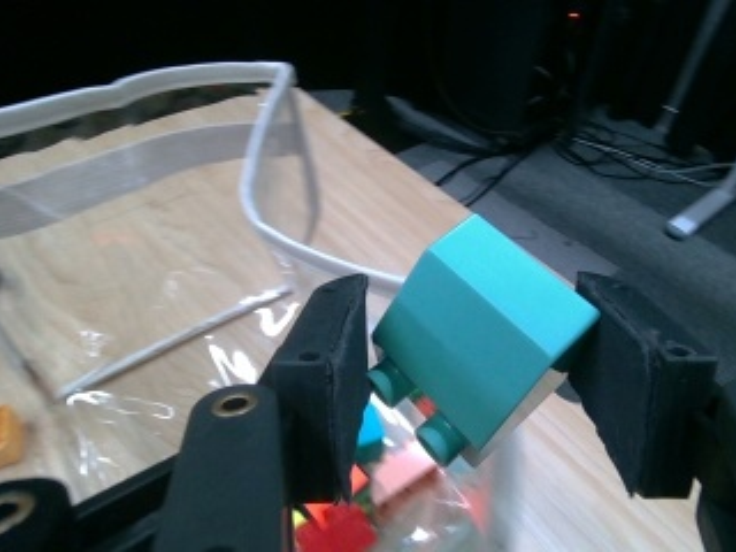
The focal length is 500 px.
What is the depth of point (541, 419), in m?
0.368
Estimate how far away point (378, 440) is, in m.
0.313
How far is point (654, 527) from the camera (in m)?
0.322
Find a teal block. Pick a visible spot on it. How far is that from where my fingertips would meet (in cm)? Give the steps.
Where the fingertips would meet: pixel (469, 305), depth: about 11.2 cm
Teal block: pixel (479, 330), depth: about 8.5 cm
Ahead = object depth - fingertip depth = 8.5 - 11.2 = -2.7 cm
Right of the fingertips: about 0.0 cm
Down from the fingertips: about 0.3 cm
Straight-line distance = sqrt(ahead^2 + right^2 + down^2) = sqrt((-2.7)^2 + 0.0^2 + 0.3^2) = 2.7 cm
